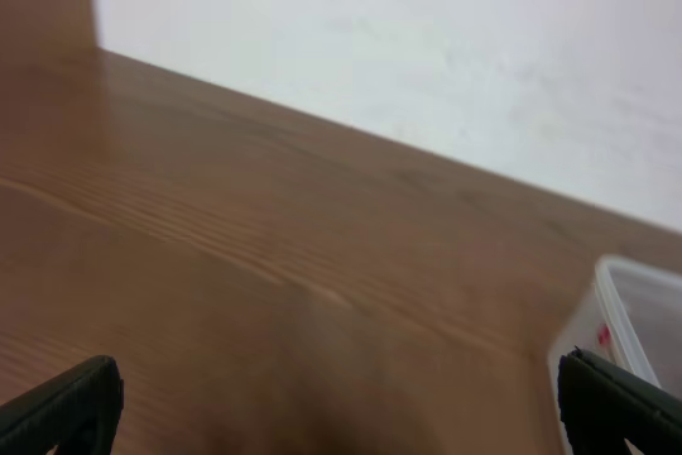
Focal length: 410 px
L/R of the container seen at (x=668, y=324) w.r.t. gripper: Right
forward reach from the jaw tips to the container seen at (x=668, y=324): 18cm
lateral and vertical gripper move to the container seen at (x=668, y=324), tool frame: Right 24cm, down 13cm
